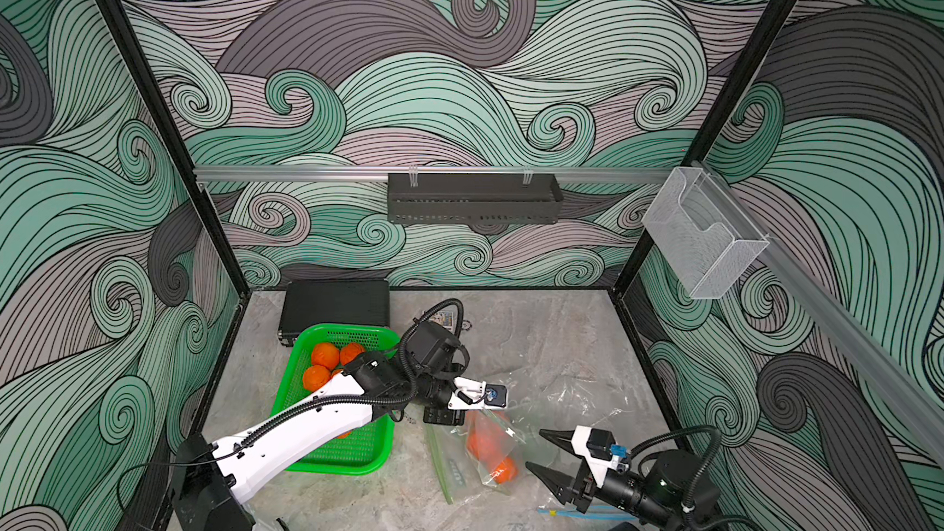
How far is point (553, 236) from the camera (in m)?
1.137
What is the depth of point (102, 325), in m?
0.715
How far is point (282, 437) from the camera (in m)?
0.450
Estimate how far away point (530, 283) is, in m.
1.267
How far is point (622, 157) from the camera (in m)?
0.956
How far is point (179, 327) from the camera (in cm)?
94.6
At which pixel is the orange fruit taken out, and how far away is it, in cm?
(326, 356), 97.9 cm
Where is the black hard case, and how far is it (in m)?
(305, 304), 1.122 m
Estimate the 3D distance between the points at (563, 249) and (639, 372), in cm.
39.9
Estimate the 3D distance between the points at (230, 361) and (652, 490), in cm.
98.6
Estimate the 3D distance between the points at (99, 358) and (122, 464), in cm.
21.6
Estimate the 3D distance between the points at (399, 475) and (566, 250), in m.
0.787
